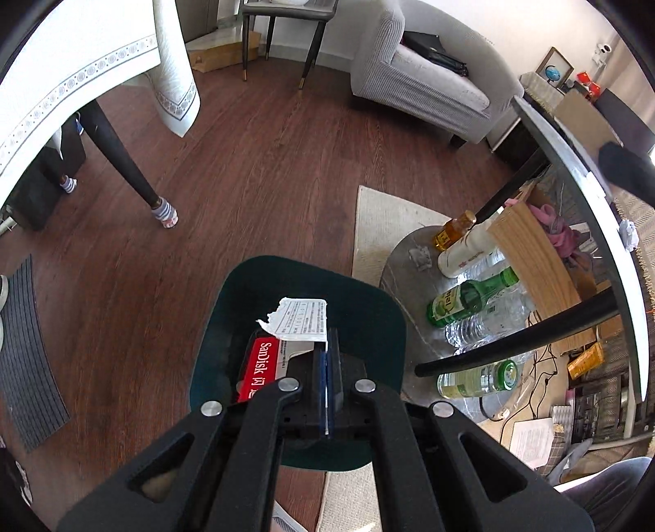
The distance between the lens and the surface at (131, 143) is 25.4 inches.
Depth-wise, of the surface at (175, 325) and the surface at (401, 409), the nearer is the surface at (401, 409).
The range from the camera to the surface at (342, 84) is 43.9 inches.
